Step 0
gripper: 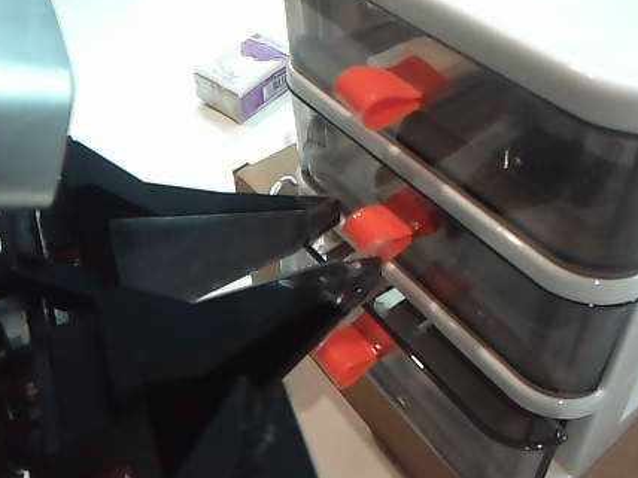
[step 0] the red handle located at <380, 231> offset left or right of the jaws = Right by 23 millimeters
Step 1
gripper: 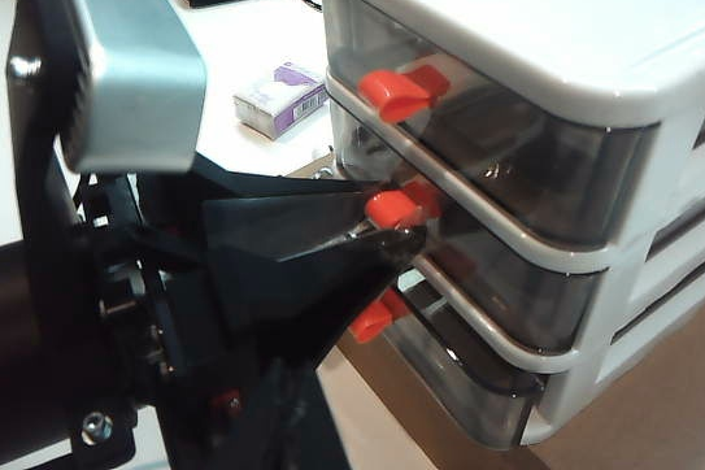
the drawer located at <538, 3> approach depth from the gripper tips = 102 millimeters
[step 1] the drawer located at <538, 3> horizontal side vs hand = Right
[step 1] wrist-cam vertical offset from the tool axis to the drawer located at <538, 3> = Up by 32 millimeters
